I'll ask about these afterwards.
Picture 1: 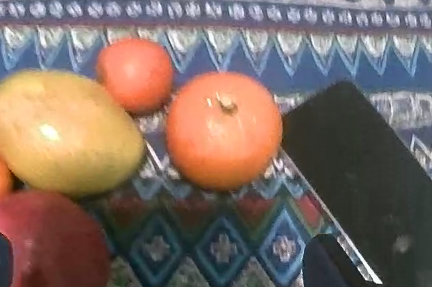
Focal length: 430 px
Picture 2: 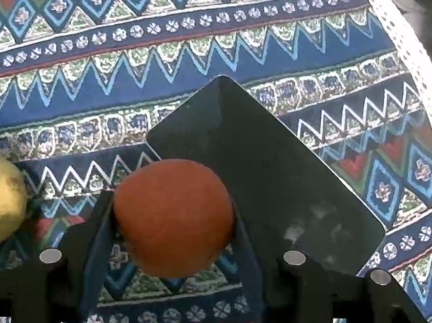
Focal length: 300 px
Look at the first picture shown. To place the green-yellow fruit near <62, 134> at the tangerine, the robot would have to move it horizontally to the right in the image.
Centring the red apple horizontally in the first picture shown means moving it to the right.
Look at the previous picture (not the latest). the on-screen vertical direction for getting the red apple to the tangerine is up
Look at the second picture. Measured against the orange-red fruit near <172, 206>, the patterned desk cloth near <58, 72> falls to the left in the image.
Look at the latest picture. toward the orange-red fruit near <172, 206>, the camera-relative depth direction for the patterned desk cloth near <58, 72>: closer
